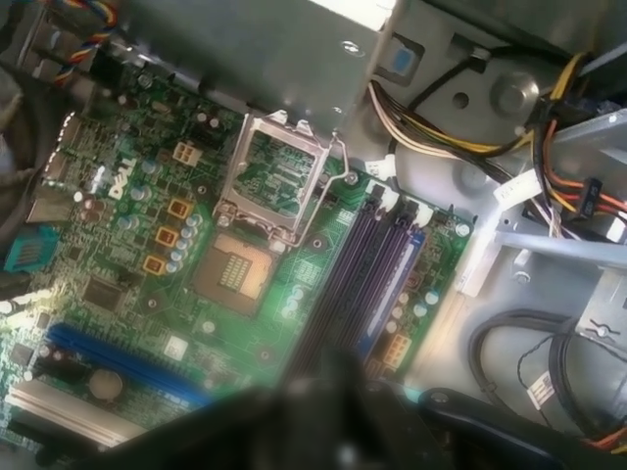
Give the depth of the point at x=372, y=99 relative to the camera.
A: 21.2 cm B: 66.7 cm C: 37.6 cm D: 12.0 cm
A
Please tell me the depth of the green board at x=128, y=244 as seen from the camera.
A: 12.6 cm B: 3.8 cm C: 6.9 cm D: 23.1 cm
D
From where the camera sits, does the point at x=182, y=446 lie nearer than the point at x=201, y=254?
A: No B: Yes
B
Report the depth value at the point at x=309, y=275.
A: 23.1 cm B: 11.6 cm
A
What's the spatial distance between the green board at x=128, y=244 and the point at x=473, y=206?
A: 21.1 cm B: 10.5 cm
A
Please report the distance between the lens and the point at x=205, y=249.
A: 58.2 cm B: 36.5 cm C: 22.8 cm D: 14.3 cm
C
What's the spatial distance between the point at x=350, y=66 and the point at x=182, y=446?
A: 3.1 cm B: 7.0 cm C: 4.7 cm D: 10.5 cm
D
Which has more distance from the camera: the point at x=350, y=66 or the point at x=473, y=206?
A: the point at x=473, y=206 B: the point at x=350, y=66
A
